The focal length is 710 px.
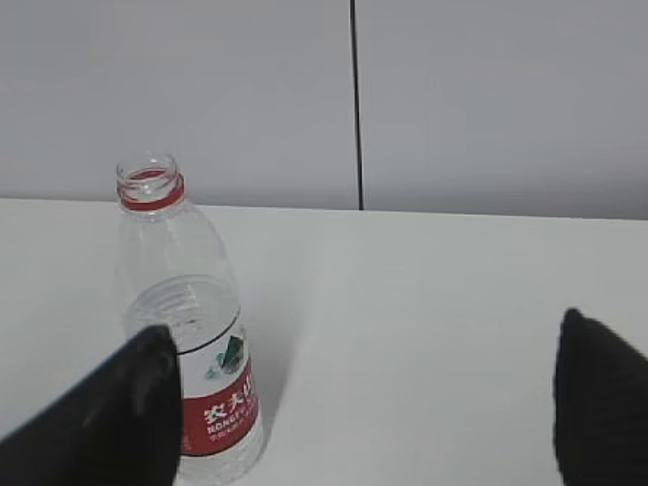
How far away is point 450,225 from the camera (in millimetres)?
665

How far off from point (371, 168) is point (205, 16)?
7.97 inches

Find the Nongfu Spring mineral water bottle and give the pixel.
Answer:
[189,330]

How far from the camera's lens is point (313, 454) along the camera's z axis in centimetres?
48.0

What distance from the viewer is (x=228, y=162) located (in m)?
0.700

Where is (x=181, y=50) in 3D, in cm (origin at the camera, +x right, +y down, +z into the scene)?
(-12.4, -16.9, 63.2)

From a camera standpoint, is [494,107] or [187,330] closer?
[187,330]

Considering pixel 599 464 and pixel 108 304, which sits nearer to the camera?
pixel 599 464

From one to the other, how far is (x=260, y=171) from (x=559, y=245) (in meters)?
0.291

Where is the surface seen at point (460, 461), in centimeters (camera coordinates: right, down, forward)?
(8.8, 14.1, 46.6)

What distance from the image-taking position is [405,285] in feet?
1.980

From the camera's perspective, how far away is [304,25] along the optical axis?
0.601 metres

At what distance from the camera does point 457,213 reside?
2.318ft

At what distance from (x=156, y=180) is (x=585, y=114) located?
1.399 ft

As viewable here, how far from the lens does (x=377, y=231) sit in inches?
26.20

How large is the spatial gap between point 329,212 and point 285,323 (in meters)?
0.152

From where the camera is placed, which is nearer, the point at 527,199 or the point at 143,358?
the point at 143,358

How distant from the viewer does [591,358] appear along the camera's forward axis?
10.1 centimetres
